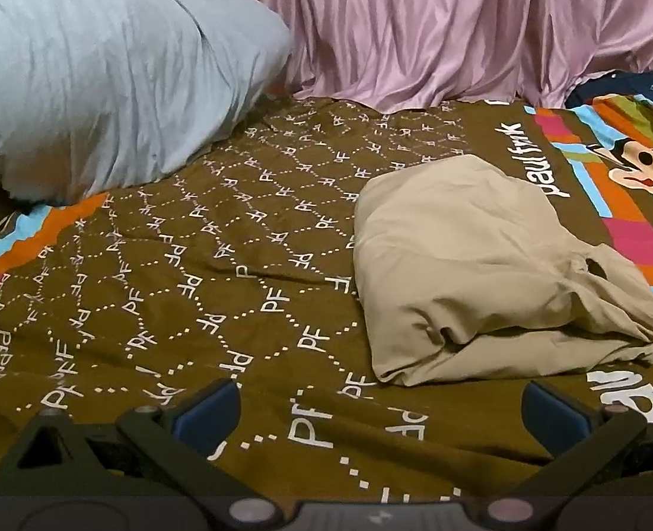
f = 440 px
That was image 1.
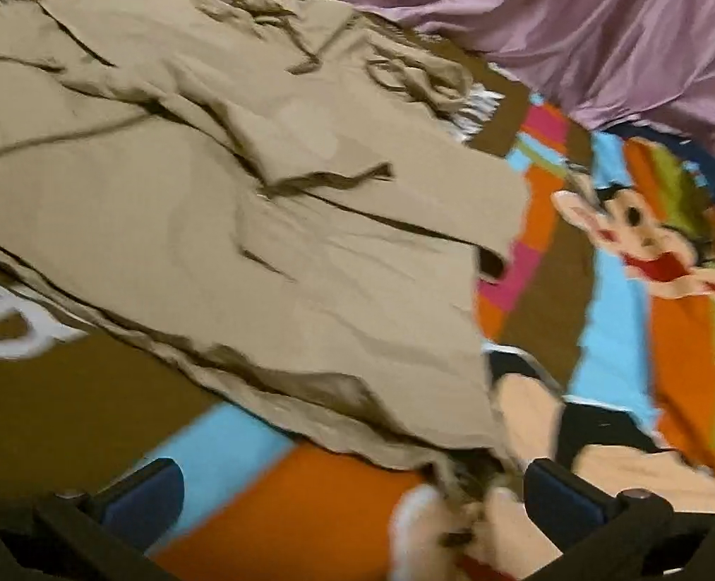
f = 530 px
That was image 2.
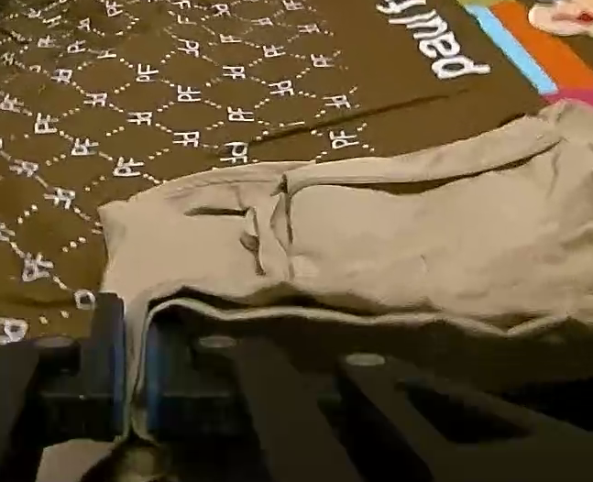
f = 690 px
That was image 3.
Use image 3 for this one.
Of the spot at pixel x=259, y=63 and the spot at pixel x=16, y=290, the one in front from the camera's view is the spot at pixel x=16, y=290.
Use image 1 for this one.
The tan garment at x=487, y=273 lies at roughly 33 centimeters from the camera.
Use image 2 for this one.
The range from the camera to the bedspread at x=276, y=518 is 16 centimeters.
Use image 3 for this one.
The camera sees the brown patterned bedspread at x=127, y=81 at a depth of 78 centimeters.
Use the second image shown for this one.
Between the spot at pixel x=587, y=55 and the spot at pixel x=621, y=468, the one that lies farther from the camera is the spot at pixel x=587, y=55.
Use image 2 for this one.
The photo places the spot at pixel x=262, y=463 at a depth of 18 centimeters.
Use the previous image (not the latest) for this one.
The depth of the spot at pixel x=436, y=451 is 20 centimeters.
